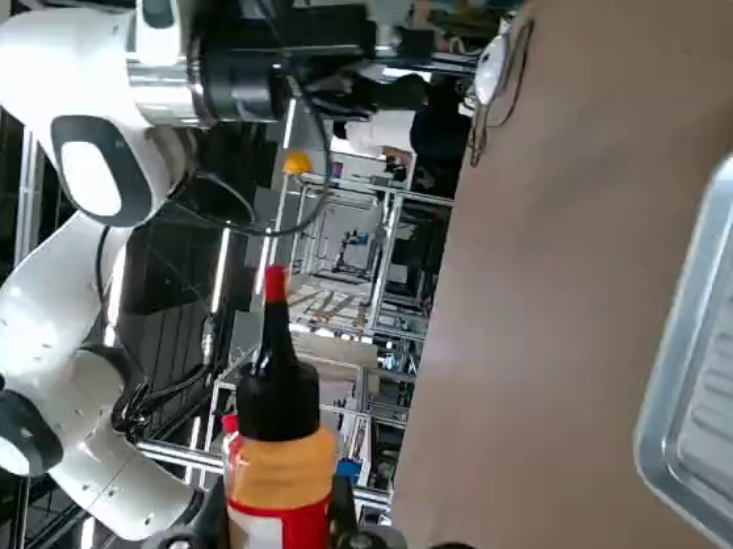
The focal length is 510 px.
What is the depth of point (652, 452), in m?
0.297
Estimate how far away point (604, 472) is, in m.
0.363
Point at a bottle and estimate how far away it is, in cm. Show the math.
Pixel: (279, 482)
Edge pixels: (235, 446), (335, 454)
Size in the image = sqrt((335 - 235)^2 + (454 - 446)^2) = 100 px
Real size: about 2.5 cm
Depth = focal length * real size / size in the image = 510 * 2.5 / 100 = 12.8 cm
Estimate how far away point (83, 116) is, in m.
0.379
